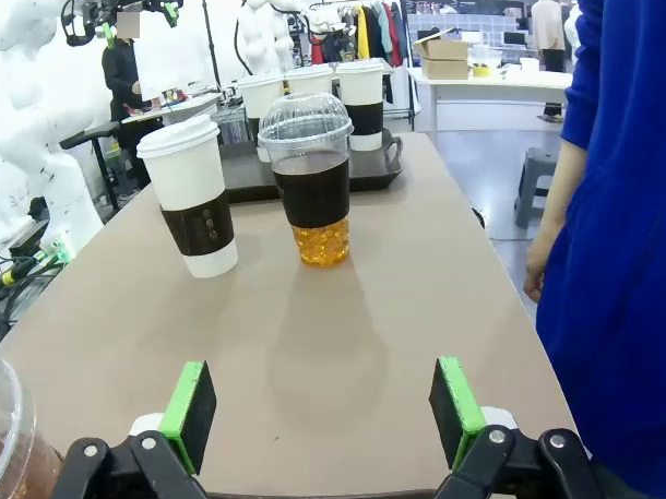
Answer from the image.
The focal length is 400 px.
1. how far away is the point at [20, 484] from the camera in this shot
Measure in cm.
Approximately 8.3 cm
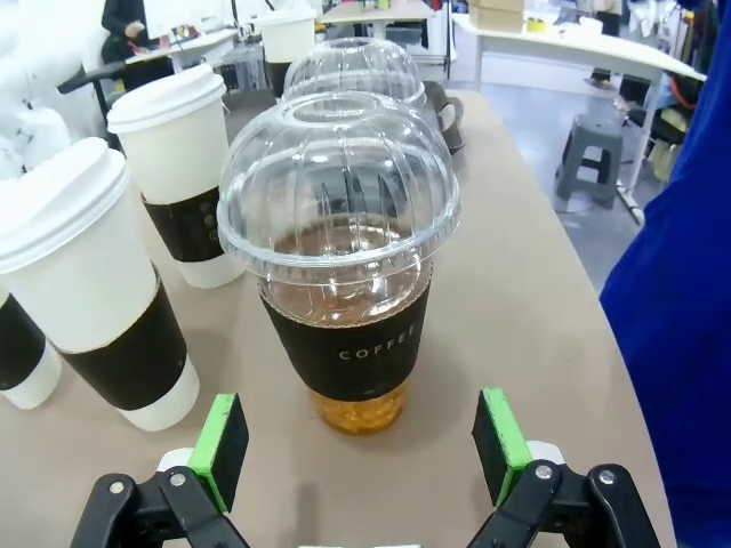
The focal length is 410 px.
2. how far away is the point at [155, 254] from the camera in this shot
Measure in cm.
Approximately 37.7 cm
